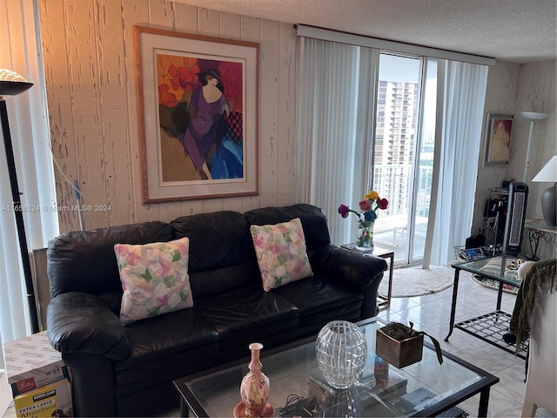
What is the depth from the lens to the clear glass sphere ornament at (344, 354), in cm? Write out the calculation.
Edge pixels: (341, 320), (341, 389)
True span across the view ~ 31.3 cm
Span in the image = 389 - 320 = 69 px
Focal length ~ 400 px
Depth = focal length * true span / span in the image = 400 * 31.3 / 69 = 181.4 cm
